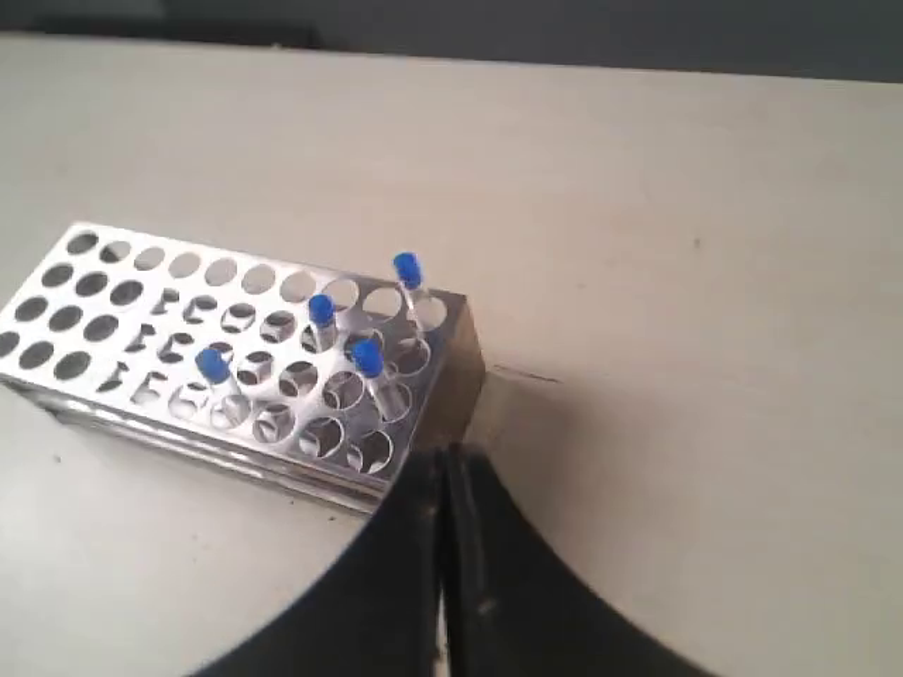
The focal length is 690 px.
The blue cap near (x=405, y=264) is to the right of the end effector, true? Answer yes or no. no
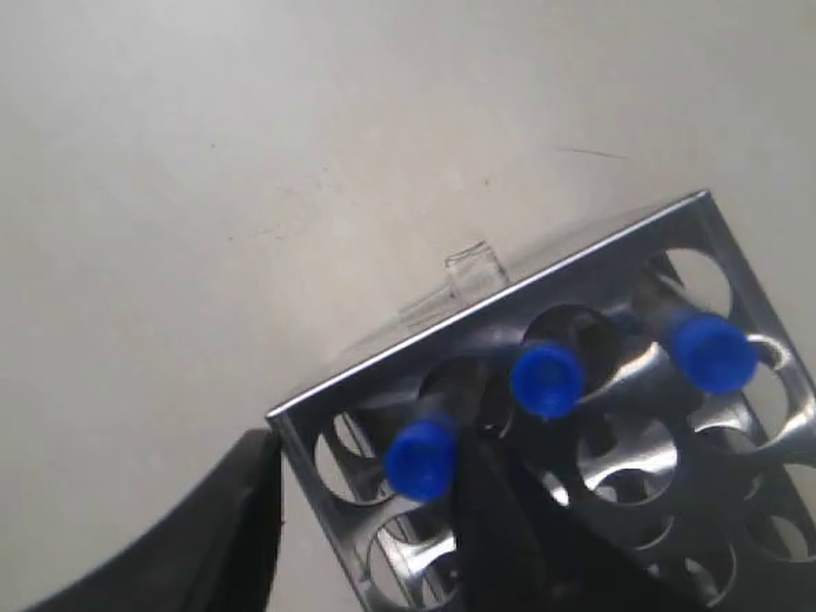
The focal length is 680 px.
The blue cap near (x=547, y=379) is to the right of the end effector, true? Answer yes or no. yes
